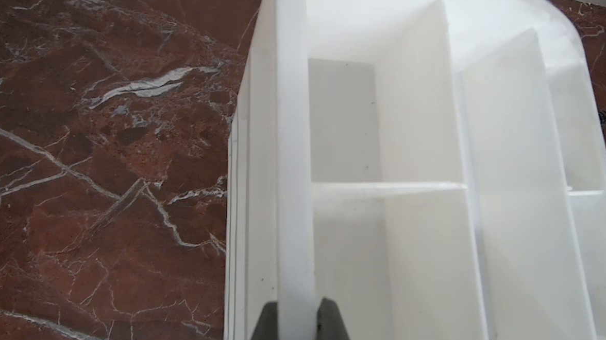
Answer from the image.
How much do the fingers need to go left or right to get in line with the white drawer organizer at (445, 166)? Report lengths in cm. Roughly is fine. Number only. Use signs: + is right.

+5

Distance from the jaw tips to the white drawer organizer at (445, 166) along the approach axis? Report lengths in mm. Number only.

37

